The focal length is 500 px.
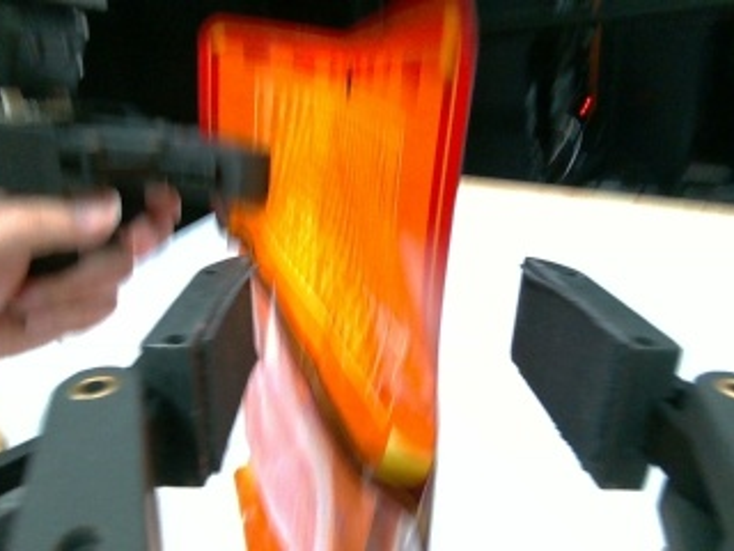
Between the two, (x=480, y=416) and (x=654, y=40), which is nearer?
(x=480, y=416)

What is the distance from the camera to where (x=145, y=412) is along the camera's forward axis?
68 mm

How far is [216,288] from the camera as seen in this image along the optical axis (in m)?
0.087

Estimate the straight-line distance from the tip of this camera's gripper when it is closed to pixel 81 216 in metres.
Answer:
0.140

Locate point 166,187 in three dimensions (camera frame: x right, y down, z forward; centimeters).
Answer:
(-8.1, -3.6, 19.7)

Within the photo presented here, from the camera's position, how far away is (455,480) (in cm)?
26.7

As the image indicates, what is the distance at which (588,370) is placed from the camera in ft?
0.271

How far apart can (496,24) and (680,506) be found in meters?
1.680

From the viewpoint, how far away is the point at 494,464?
271mm

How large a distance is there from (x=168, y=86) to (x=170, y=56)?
0.237 ft

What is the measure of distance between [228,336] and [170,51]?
133.7 cm

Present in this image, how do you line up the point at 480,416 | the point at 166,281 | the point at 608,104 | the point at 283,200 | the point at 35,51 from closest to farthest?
the point at 283,200
the point at 35,51
the point at 480,416
the point at 166,281
the point at 608,104

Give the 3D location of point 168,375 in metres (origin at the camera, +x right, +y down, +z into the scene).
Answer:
(-0.029, 0.014, 0.071)

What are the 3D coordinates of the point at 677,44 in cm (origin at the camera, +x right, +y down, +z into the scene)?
(88.1, -65.5, 145.3)

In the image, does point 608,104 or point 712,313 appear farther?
point 608,104

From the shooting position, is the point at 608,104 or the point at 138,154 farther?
the point at 608,104

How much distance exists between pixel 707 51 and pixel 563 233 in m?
1.293

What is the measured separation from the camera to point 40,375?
43.5 cm

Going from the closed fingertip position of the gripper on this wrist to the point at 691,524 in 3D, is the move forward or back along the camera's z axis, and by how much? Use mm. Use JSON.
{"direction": "back", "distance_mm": 45}

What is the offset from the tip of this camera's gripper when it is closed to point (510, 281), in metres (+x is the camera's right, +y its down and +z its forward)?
(0.114, -0.002, 0.304)

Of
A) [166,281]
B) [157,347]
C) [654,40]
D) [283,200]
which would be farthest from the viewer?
[654,40]

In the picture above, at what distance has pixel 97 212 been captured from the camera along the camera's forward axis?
190mm

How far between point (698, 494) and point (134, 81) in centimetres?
133.7

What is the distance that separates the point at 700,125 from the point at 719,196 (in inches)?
12.54

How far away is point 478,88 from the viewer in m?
1.578

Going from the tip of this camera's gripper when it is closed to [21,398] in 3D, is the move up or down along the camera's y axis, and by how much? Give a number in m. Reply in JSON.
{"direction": "down", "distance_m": 0.099}

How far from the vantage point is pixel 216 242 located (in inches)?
24.11
